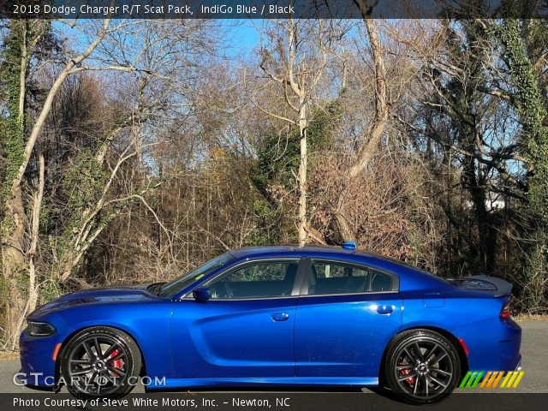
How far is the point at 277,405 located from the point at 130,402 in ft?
4.27

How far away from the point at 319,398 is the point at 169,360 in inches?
55.8

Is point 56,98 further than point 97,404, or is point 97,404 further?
point 56,98

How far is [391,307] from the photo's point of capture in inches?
203

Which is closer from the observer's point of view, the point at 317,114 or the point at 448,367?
the point at 448,367

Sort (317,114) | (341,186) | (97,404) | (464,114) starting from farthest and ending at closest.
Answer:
(464,114) → (317,114) → (341,186) → (97,404)

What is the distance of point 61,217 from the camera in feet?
48.8

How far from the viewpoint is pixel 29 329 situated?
5.25m

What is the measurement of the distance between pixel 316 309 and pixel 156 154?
40.9ft

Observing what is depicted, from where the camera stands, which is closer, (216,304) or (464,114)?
(216,304)

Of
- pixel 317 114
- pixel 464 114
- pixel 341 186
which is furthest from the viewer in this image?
pixel 464 114

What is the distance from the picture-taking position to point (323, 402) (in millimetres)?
5117

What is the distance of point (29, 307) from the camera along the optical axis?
455 inches

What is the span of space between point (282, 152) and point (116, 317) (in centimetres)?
1138

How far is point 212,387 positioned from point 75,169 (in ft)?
36.7

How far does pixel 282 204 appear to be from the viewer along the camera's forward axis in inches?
603

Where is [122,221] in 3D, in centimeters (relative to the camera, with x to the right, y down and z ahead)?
(-470, 49, 1748)

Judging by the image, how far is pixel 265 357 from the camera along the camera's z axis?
199 inches

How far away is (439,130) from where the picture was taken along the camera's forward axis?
2105cm

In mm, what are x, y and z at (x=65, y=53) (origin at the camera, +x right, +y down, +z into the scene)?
(-5666, -4130, 15359)

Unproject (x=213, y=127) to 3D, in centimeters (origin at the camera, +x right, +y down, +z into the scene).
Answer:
(-187, -243, 1750)

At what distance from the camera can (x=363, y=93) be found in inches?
672

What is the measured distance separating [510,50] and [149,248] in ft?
35.0
